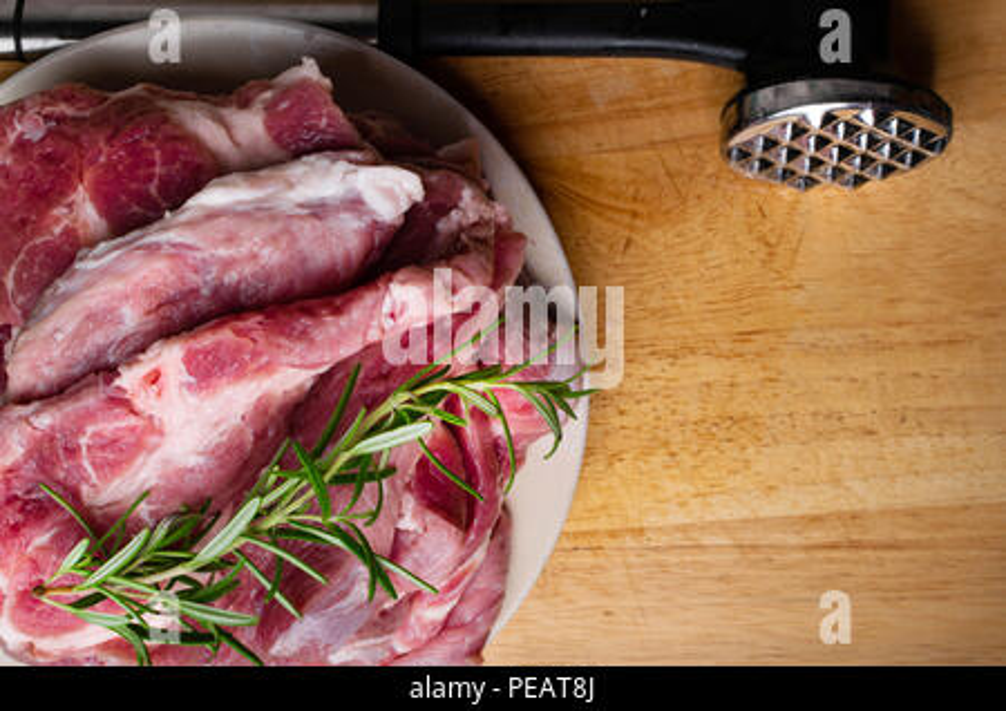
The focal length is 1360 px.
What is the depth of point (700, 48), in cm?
47.9
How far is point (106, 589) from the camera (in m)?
0.386
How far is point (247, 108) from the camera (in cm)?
43.6
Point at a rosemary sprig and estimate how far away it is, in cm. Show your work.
Location: (278, 515)
Edges: (81, 618), (573, 381)
Size in pixels = sqrt((573 - 81)^2 + (618 - 381)^2) = 546 px
True size: about 16.0 cm
Distance = focal length * true size / size in pixels = 1360 * 16.0 / 546 = 39.9 cm
